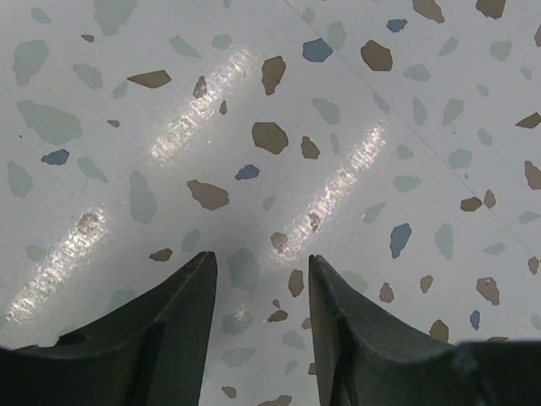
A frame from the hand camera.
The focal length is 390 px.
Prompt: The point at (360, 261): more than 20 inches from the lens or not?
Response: No

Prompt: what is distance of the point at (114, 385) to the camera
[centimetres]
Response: Approximately 5.7 centimetres

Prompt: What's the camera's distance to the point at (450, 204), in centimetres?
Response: Approximately 21.4 centimetres

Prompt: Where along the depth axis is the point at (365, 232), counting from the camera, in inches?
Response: Approximately 8.1 inches

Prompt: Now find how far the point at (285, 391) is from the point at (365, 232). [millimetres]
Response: Approximately 92 millimetres

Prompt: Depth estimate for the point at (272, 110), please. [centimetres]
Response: Approximately 19.1 centimetres

